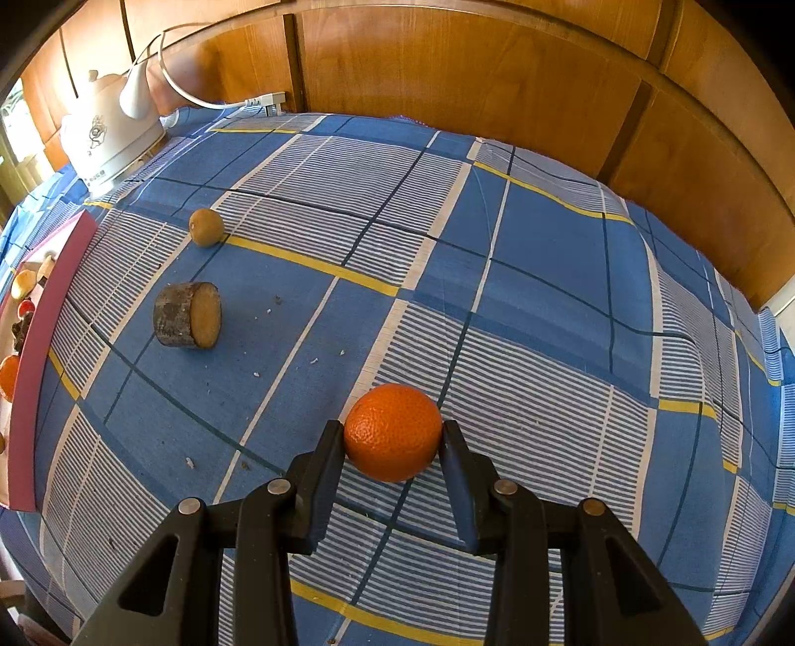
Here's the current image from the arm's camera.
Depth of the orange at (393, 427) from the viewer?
10.4 cm
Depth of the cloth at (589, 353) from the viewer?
15.2 cm
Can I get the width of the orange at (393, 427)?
3.5 cm
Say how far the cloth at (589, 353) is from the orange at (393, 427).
12.8 cm
